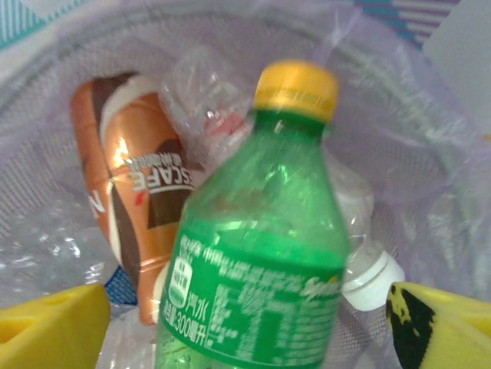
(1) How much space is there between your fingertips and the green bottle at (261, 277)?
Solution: 0.8 cm.
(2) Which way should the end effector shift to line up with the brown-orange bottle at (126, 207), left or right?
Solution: From what I can see, left.
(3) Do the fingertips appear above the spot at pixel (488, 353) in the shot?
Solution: Yes.
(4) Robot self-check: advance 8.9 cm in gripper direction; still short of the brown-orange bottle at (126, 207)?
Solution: No
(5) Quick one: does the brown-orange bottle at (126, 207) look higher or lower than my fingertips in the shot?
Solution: In the shot, the brown-orange bottle at (126, 207) appears higher than the fingertips.
